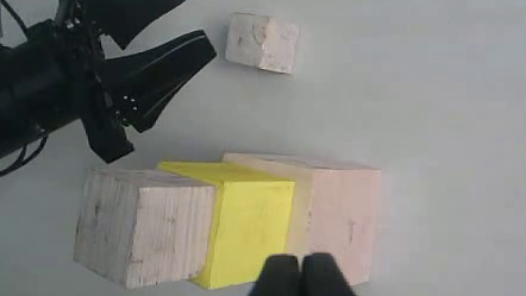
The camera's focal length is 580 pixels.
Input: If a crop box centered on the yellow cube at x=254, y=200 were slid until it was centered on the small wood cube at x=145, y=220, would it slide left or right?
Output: left
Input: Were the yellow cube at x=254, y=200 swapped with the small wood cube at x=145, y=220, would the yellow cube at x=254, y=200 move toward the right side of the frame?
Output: no
